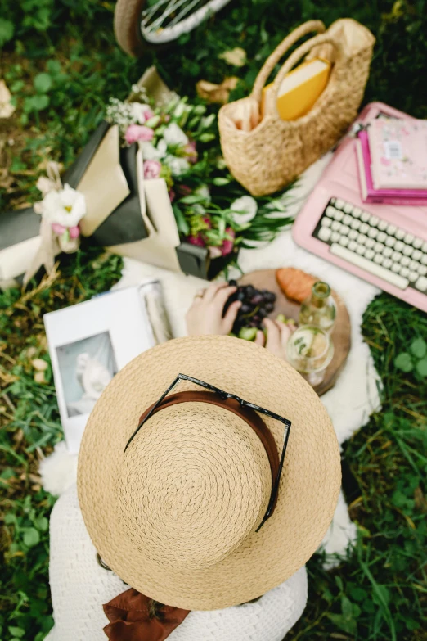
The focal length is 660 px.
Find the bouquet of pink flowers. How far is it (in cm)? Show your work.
Position in the image: (195, 173)
Edge pixels: (116, 98), (252, 239)
Apparent size = √((252 − 116)² + (239 − 98)²) = 196 px
Real size ≈ 37.2 cm
Depth = focal length × real size ÷ apparent size = 660 × 37.2 ÷ 196 = 125.3 cm
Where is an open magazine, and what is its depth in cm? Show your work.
Position in the image: (100, 347)
Edge pixels: (60, 419), (147, 280)
Apparent size = √((147 − 60)² + (419 − 280)²) = 164 px
Real size ≈ 31.5 cm
Depth = focal length × real size ÷ apparent size = 660 × 31.5 ÷ 164 = 126.8 cm
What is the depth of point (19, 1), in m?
1.48
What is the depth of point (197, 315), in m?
1.23
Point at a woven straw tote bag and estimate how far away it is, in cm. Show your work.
Position in the image: (303, 133)
Edge pixels: (238, 179), (364, 27)
Apparent size = √((364 − 238)² + (179 − 27)²) = 197 px
Real size ≈ 35.6 cm
Depth = focal length × real size ÷ apparent size = 660 × 35.6 ÷ 197 = 119.3 cm
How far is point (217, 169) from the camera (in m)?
1.34
